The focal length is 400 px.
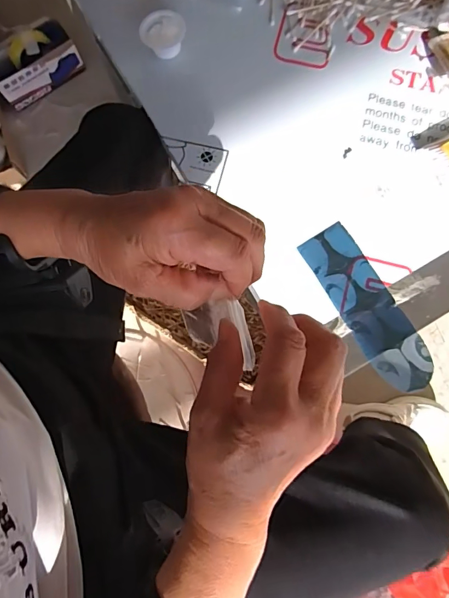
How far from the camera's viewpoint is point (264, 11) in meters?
0.498

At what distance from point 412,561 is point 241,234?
361 millimetres

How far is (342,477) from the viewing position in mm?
399

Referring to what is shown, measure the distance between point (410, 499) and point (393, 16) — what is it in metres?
0.554

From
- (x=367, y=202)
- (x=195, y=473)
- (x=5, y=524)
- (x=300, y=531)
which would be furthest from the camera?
(x=367, y=202)

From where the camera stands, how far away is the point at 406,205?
45.5cm

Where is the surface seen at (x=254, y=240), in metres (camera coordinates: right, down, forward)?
(0.017, -0.035, 0.234)

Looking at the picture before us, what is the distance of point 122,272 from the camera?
229mm

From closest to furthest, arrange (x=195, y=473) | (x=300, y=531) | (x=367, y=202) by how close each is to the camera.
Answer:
(x=195, y=473)
(x=300, y=531)
(x=367, y=202)

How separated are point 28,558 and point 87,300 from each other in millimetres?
167

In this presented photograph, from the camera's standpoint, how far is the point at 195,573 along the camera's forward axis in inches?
8.71

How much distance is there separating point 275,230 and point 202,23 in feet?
0.967

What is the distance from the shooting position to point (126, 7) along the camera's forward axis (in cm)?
52.0

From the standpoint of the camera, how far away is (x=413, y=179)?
45.6 centimetres

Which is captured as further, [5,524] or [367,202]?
[367,202]

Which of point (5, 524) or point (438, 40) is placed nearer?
point (5, 524)

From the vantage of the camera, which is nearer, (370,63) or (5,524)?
(5,524)

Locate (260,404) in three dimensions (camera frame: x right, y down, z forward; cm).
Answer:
(1.9, 5.4, 21.2)

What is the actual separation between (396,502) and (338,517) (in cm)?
5.5

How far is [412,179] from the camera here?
456mm

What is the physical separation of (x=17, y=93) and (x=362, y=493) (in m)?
1.073

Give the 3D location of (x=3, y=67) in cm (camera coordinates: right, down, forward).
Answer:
(-51.0, -53.6, 90.9)

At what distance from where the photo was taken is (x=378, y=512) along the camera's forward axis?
0.382 m
